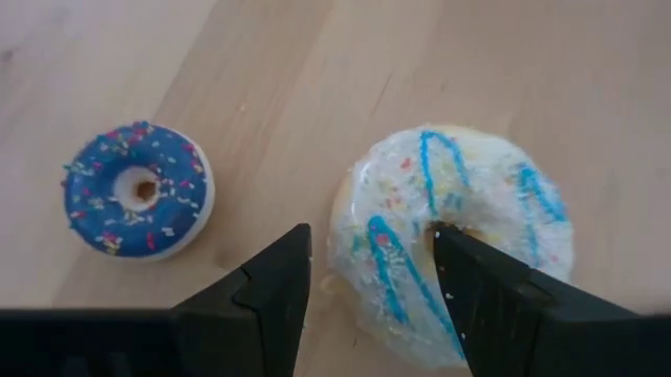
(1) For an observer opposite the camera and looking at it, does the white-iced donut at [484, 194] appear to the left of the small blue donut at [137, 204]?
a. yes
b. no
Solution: a.
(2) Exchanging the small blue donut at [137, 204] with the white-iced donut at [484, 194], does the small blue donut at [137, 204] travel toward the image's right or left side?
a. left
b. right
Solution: b.
